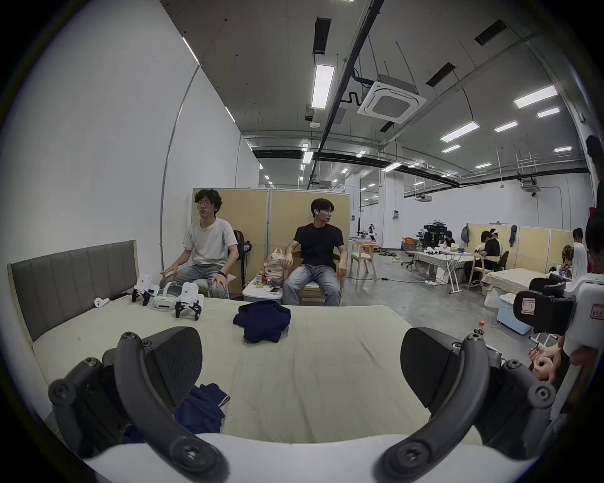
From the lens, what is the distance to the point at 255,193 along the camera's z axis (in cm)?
206.2

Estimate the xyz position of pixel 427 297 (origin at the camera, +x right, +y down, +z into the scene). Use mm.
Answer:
(2038, 887, 2350)

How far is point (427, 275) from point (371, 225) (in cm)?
440.5

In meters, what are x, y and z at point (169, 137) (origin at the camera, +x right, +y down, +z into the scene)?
(-1.393, -1.100, 1.325)

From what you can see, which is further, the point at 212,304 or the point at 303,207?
the point at 303,207

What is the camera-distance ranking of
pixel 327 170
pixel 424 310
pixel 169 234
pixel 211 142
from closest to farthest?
pixel 169 234 < pixel 424 310 < pixel 211 142 < pixel 327 170

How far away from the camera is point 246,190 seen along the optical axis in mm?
2045

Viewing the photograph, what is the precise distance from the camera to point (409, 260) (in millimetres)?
4974

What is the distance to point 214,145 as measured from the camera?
2418mm

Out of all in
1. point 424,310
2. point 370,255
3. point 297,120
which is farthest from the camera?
point 297,120

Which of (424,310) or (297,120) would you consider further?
(297,120)

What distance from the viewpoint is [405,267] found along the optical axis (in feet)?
14.45

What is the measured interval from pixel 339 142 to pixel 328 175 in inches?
57.93

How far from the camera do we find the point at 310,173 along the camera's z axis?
7010 mm

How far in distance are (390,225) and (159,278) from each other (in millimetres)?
8089

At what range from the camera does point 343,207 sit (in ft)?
6.83

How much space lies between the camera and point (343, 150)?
6.47 metres

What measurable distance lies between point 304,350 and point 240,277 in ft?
5.00

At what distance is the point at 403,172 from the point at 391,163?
1.01 metres

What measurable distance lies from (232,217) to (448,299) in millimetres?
3398

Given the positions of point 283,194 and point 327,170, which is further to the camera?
point 327,170

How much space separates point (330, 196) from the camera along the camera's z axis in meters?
2.08

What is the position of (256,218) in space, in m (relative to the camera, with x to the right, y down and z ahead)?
(-0.551, -0.284, 2.085)
